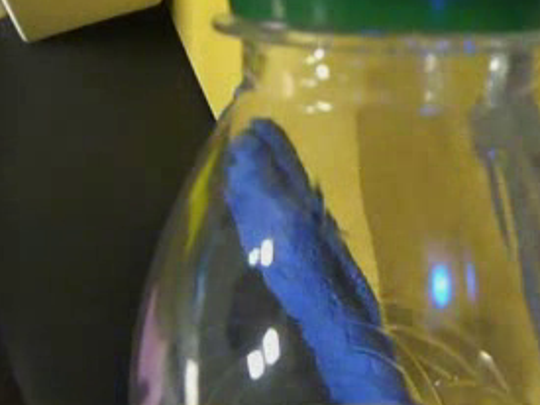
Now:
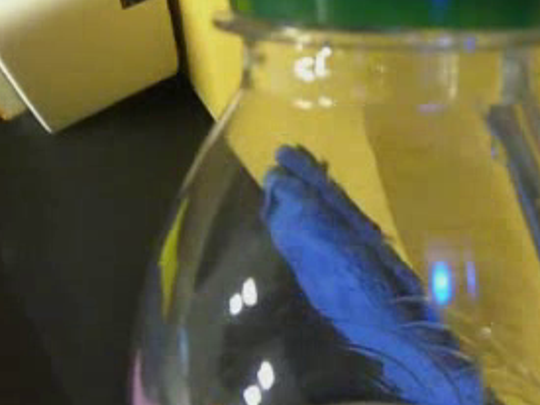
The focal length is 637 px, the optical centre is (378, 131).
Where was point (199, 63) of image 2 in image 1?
[182, 1]
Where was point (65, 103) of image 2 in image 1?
[45, 16]
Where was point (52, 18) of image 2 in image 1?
out of view
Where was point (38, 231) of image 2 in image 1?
out of view
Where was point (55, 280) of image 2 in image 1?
out of view
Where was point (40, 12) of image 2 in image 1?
out of view
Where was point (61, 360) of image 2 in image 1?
out of view
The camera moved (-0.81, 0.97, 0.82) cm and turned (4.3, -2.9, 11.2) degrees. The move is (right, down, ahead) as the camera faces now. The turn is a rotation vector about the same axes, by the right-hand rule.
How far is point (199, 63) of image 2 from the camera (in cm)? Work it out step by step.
Same point in image 1: (182, 1)
Lens distortion: too large to triangulate
Depth by eye ~ 58.5 cm
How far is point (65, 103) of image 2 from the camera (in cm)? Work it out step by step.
Same point in image 1: (45, 16)
Lens distortion: too large to triangulate
Depth by eye ~ 54.0 cm
